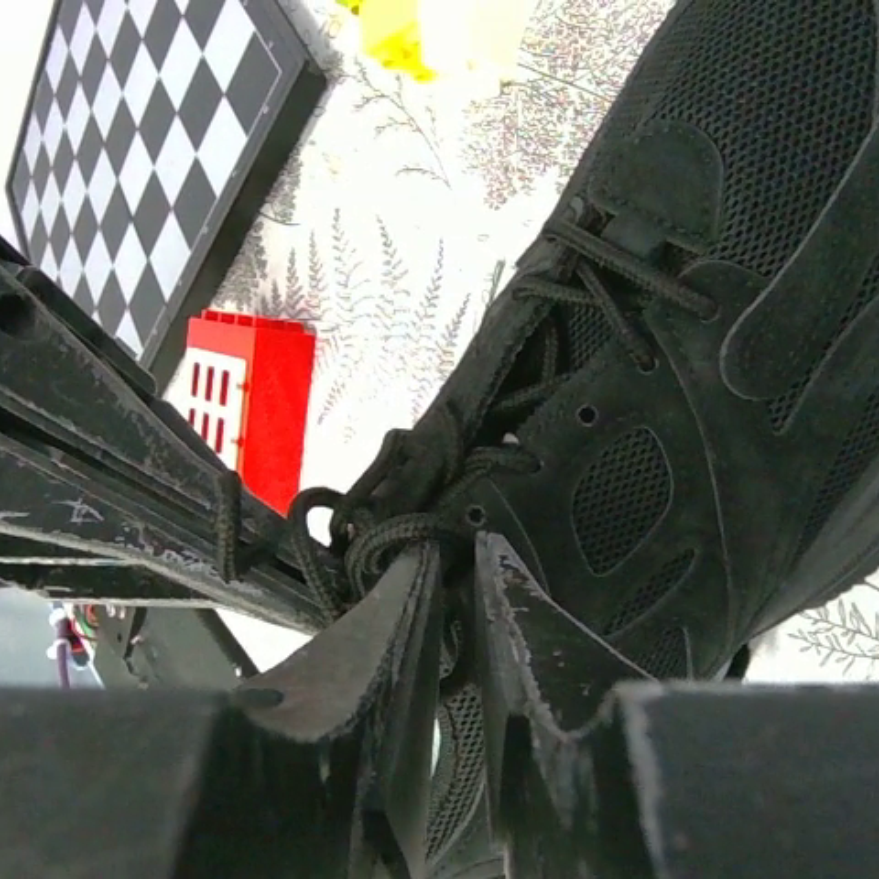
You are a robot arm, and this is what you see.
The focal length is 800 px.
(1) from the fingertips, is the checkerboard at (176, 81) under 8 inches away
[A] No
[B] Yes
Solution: [A] No
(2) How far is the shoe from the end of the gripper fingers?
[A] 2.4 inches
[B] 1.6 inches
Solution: [A] 2.4 inches
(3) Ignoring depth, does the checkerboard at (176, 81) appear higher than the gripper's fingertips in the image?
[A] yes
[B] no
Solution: [A] yes
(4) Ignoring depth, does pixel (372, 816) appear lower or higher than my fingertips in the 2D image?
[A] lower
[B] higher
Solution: [A] lower
